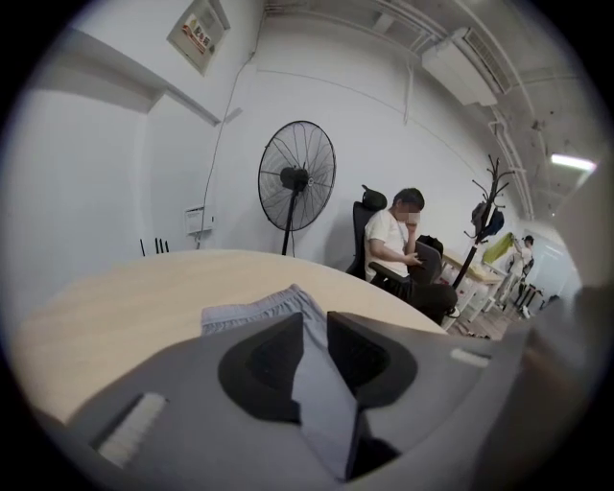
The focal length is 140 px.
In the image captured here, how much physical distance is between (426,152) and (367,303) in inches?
78.39

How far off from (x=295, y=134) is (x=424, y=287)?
3.715 feet

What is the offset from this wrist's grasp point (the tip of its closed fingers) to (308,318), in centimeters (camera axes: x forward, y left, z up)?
(12.6, 1.1, -8.1)

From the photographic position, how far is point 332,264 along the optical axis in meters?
1.65

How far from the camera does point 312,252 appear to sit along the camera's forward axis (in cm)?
157.1

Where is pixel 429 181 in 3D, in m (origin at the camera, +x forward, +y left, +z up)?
(1.398, -1.475, 0.760)

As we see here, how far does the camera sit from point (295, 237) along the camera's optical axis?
1.49m

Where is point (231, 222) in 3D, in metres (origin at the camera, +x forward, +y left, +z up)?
(1.338, 0.790, 0.202)

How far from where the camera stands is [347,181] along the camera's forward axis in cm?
134.5

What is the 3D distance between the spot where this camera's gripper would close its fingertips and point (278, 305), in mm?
160

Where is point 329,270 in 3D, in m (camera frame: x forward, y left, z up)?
(0.456, -0.063, -0.091)

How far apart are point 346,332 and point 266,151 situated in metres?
0.80

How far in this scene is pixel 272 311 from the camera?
0.759 ft

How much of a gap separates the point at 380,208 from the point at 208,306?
1238 millimetres

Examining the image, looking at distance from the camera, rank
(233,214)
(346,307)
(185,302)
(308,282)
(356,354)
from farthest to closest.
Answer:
(233,214) > (308,282) > (346,307) > (185,302) > (356,354)

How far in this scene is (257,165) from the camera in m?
1.19

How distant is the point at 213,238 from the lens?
1328mm

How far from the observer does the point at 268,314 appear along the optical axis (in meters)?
0.22

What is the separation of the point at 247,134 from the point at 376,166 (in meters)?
1.30

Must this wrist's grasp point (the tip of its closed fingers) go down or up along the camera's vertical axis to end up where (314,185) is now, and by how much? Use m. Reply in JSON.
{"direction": "up", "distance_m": 0.520}

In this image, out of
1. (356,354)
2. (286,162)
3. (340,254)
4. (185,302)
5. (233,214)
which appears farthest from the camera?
(340,254)

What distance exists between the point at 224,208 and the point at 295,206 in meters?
0.75

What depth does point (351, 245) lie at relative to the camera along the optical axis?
62.63 inches

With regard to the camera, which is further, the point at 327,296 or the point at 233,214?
the point at 233,214

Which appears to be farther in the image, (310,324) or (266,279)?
(266,279)

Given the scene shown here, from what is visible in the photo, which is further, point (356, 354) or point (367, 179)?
point (367, 179)

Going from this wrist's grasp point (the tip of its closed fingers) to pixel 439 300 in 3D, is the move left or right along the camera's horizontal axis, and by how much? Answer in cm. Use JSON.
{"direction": "right", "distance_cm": 63.7}
